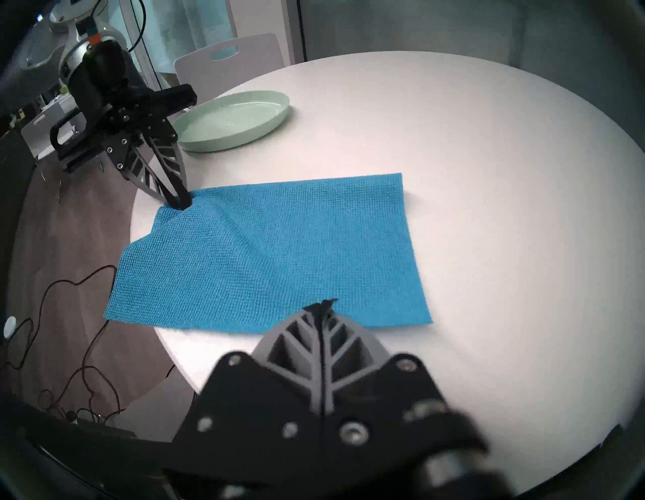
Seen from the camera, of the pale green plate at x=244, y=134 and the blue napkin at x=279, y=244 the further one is the pale green plate.
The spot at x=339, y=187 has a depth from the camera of 217 millimeters.
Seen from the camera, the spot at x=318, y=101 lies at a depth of 386 millimeters.
